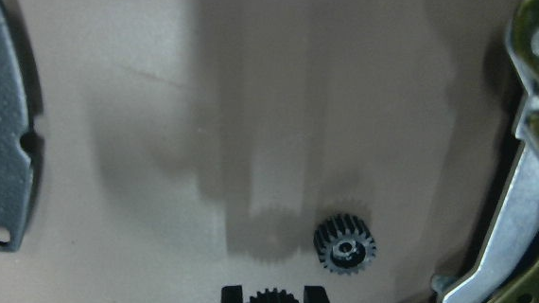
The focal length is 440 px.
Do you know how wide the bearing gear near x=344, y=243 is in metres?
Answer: around 0.022 metres
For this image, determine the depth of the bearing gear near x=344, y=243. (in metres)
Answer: around 0.174 metres
